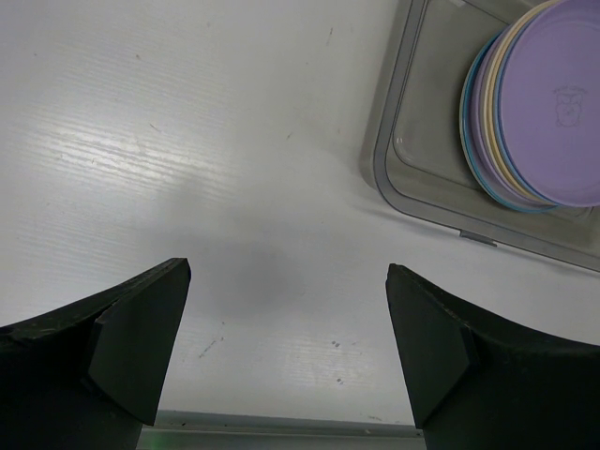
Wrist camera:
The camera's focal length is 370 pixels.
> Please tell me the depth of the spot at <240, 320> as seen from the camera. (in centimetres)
34.4cm.
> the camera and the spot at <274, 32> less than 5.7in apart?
No.
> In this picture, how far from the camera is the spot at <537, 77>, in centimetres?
35.4cm.
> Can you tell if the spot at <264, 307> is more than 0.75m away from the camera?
No.
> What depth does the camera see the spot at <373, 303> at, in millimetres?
385mm.
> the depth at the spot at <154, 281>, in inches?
4.6in.
